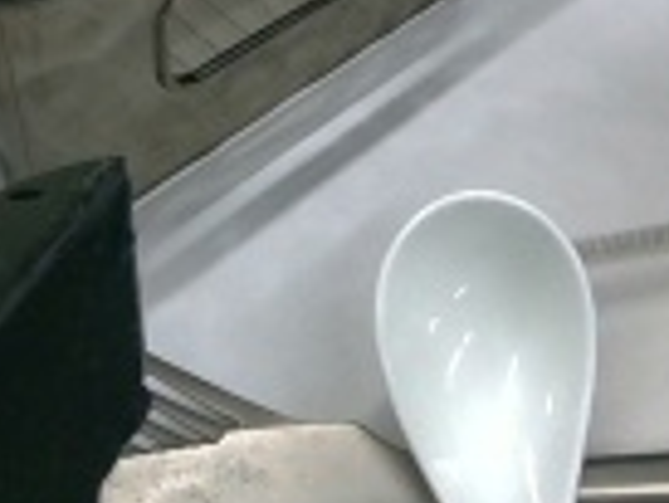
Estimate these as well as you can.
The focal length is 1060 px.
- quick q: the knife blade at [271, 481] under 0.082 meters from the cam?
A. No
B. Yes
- A
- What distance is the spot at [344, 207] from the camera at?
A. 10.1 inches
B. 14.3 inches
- A
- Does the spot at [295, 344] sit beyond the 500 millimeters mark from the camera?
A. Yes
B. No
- B
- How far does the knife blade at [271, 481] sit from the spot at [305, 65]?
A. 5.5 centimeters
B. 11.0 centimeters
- B
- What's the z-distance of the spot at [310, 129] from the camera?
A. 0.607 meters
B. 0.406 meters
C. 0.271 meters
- C
